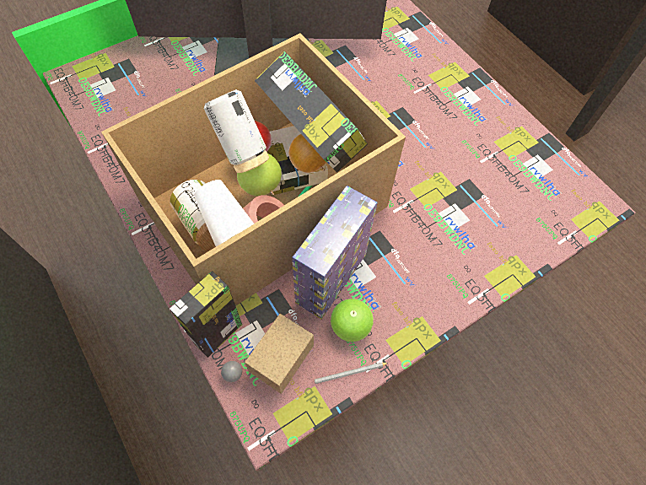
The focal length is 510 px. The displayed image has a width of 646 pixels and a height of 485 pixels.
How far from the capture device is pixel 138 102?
3.774 ft

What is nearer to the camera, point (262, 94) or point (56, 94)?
point (262, 94)

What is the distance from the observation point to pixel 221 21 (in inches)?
43.78

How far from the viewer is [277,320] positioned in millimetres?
853

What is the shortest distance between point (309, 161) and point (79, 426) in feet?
2.863

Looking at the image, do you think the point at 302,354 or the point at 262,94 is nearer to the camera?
the point at 302,354

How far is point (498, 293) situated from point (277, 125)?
0.572 metres

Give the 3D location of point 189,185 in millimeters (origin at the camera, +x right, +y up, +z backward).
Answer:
(-239, 101, -913)

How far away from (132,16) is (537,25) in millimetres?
1809

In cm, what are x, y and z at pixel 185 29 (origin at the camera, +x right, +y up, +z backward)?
(-30.3, 47.2, -112.9)

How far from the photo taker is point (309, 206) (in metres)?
0.815

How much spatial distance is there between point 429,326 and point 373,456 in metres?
0.766

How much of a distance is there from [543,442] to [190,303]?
1.286 metres

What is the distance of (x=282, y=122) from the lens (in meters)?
1.112

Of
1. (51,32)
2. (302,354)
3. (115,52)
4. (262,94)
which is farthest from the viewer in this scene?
(115,52)

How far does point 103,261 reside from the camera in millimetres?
1787

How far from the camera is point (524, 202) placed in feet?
3.452

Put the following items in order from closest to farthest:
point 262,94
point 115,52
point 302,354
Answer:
1. point 302,354
2. point 262,94
3. point 115,52

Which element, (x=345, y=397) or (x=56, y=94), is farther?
(x=56, y=94)

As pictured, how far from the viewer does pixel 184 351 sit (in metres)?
1.648

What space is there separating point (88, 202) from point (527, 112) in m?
1.529

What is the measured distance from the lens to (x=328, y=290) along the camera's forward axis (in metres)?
0.837

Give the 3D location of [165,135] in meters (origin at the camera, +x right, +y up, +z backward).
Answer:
(-0.284, 0.193, -0.919)
